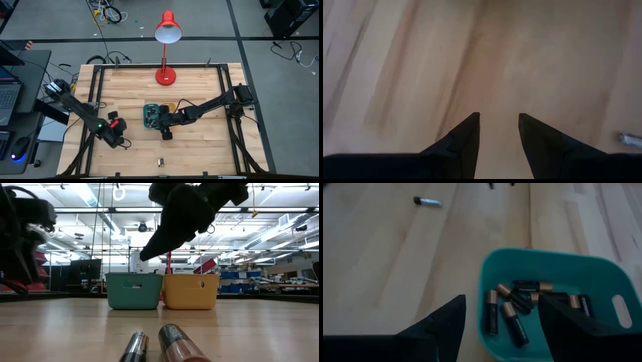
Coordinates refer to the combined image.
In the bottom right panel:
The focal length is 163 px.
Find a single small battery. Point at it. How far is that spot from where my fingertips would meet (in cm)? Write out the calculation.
Where the fingertips would meet: pixel (499, 300), depth: about 10.9 cm
Single small battery: pixel (427, 202), depth: about 25.9 cm
Ahead = object depth - fingertip depth = 25.9 - 10.9 = 15.0 cm
Right of the fingertips: about -10.1 cm
Down from the fingertips: about -13.3 cm
Distance = sqrt(ahead^2 + right^2 + down^2) = sqrt(15.0^2 + (-10.1)^2 + (-13.3)^2) = 22.4 cm
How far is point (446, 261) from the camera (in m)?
0.22
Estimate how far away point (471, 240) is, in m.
0.24
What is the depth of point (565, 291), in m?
0.21
